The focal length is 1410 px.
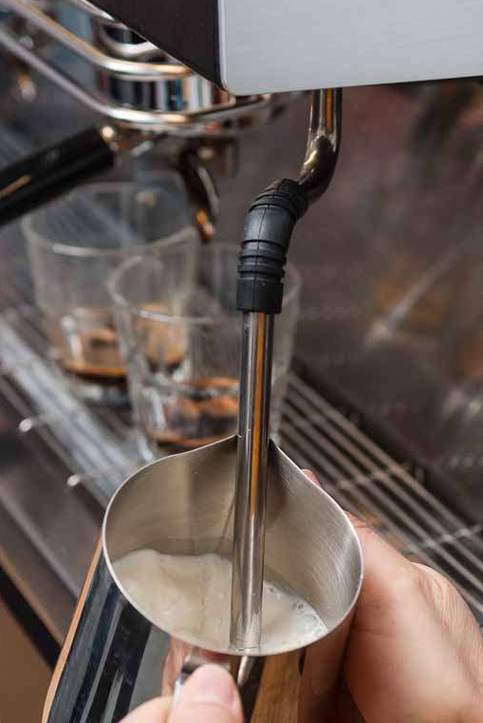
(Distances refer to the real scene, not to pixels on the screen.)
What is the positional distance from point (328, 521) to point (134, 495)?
6 centimetres

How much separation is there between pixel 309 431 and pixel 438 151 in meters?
0.17

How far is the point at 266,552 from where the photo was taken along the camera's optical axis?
0.46 m

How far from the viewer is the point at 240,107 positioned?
1.99ft

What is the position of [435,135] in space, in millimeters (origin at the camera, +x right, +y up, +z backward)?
(91, 106, -666)

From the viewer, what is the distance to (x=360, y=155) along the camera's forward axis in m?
0.72

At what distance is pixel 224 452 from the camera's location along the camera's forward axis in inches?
17.7

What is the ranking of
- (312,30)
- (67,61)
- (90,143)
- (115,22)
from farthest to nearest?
(67,61) > (90,143) > (115,22) > (312,30)

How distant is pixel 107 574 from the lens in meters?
0.41

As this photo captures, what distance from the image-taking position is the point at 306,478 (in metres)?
0.44

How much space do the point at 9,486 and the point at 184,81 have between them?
242mm

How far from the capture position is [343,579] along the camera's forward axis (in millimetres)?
430

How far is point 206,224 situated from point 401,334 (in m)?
0.11

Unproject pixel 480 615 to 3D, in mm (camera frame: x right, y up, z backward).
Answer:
(101, -108, -598)

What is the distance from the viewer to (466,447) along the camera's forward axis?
0.68 m

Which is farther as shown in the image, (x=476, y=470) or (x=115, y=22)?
(x=476, y=470)

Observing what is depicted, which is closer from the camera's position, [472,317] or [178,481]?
[178,481]

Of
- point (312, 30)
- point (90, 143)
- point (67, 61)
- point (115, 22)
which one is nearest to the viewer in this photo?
point (312, 30)

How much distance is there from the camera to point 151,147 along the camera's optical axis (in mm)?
790

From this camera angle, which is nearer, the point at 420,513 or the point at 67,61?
the point at 420,513

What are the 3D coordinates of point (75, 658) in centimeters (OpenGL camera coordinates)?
(-5, -9, -42)

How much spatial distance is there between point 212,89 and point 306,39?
0.19 metres

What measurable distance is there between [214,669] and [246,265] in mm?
117
